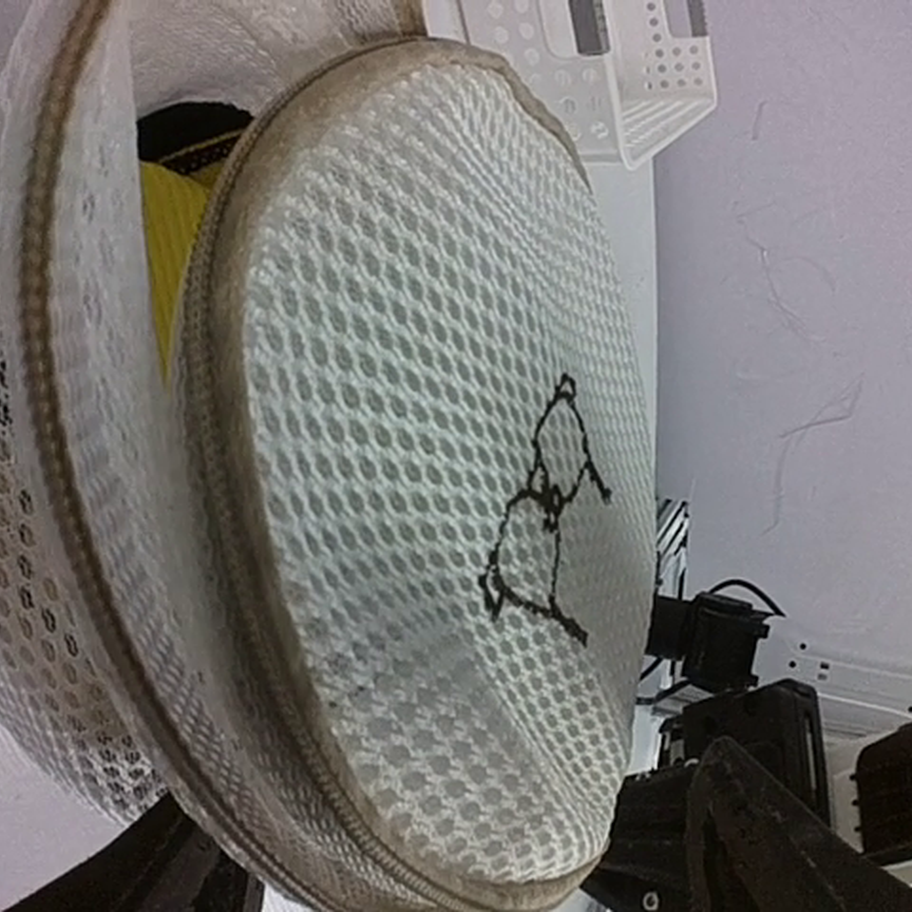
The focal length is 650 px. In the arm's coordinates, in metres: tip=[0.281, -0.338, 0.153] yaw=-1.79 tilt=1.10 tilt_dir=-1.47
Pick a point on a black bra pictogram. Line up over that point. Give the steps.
Black bra pictogram: pixel (542, 493)
Spot straight below the gripper: (53, 587)
Offset right in the image ≈ 0.035 m
Offset up in the image ≈ 0.039 m
Image right, in the arm's axes = (cos(yaw), sin(yaw)) = (cos(-1.79), sin(-1.79)) = (-0.217, -0.976)
Image up, in the arm's axes = (-sin(yaw), cos(yaw)) = (0.976, -0.217)
Move = offset right * image right + offset up * image up = 0.035 * (-0.217, -0.976) + 0.039 * (0.976, -0.217) = (0.030, -0.043) m
New position = tip + move = (0.281, -0.338) + (0.030, -0.043) = (0.311, -0.381) m
Length of the move = sqrt(0.030^2 + (-0.043)^2) = 0.052 m
Lined up already (within 0.02 m)? 0.052 >= 0.02, so no
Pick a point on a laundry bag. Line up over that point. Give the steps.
Laundry bag: pixel (377, 580)
Spot straight below the gripper: (53, 587)
Offset right in the image ≈ -0.008 m (measured parallel to the ground, though from here the point appears right of the landing spot)
Offset up in the image ≈ 0.035 m
Image right, in the arm's axes = (cos(yaw), sin(yaw)) = (cos(-1.79), sin(-1.79)) = (-0.217, -0.976)
Image up, in the arm's axes = (-sin(yaw), cos(yaw)) = (0.976, -0.217)
Move = offset right * image right + offset up * image up = -0.008 * (-0.217, -0.976) + 0.035 * (0.976, -0.217) = (0.036, 0.000) m
New position = tip + move = (0.281, -0.338) + (0.036, 0.000) = (0.317, -0.338) m
Length of the move = sqrt(0.036^2 + 0.000^2) = 0.036 m
Lined up already (within 0.02 m)? 0.036 >= 0.02, so no
